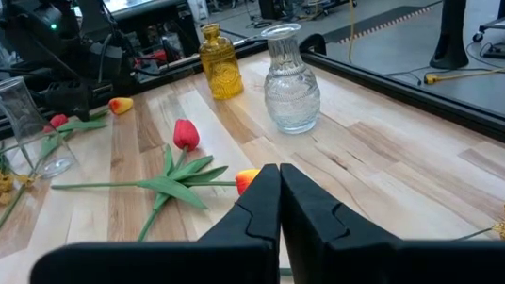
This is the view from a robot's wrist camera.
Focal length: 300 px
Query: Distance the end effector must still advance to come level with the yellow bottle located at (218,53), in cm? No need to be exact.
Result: Around 44 cm to go.
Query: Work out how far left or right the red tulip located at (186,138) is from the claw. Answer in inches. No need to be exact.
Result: Best guess: 4 in left.
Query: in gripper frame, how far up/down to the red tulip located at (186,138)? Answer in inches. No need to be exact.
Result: For the arm to point straight at the red tulip located at (186,138), its up/down shift in the gripper frame is 4 in down.
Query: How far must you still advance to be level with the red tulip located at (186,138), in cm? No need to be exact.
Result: Close to 28 cm.
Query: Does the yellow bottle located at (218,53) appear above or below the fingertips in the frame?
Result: The yellow bottle located at (218,53) appears above the fingertips in the frame.
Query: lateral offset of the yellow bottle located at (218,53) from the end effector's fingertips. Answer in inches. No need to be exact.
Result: Roughly 3 in left for the yellow bottle located at (218,53).
